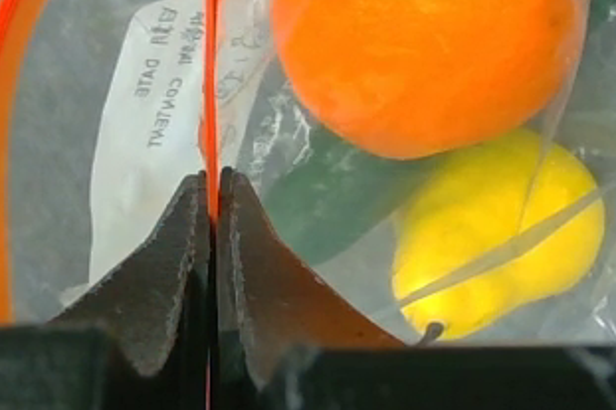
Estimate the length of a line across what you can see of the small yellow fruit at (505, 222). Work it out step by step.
Physical size ≈ 7.7 cm
Edges: (393, 274), (595, 182)
Apparent size = √((595 - 393)² + (274 - 182)²) = 222 px
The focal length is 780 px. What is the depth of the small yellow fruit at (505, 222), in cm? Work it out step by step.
Distance from the camera = focal length · physical size / apparent size = 780 · 7.7 / 222 = 27.1 cm
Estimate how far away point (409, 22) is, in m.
0.179
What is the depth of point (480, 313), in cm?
25.0
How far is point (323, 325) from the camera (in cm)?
8.2
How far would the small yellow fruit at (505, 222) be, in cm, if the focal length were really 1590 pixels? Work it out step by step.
Distance from the camera = focal length · physical size / apparent size = 1590 · 7.7 / 222 = 55.1 cm
